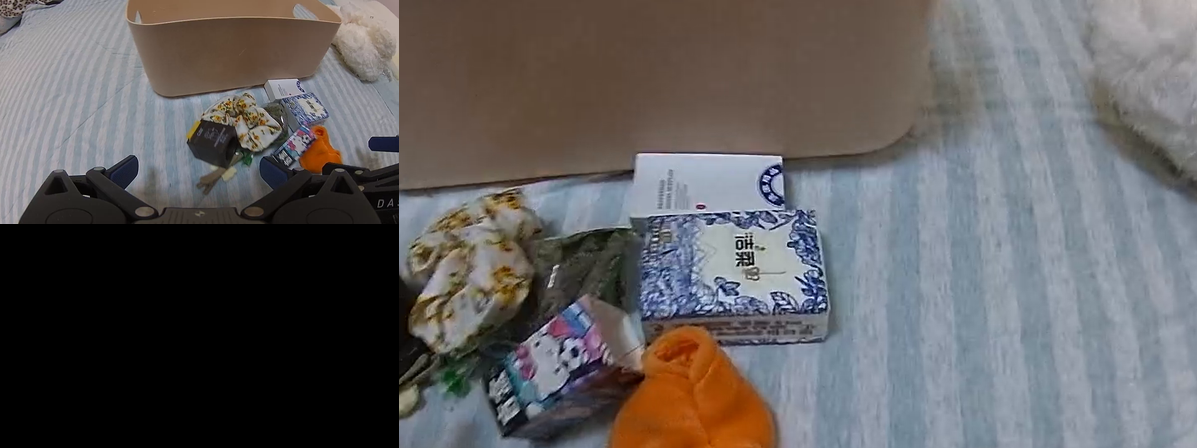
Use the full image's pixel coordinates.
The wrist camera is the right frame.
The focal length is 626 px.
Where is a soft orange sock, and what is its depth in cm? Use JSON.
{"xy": [696, 436], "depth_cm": 17.9}
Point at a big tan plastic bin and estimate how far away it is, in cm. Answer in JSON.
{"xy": [612, 63], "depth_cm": 20.7}
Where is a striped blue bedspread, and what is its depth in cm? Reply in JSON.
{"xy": [1012, 313], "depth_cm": 21.9}
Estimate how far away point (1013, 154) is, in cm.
25.9
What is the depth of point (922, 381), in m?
0.208
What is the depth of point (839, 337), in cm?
22.0
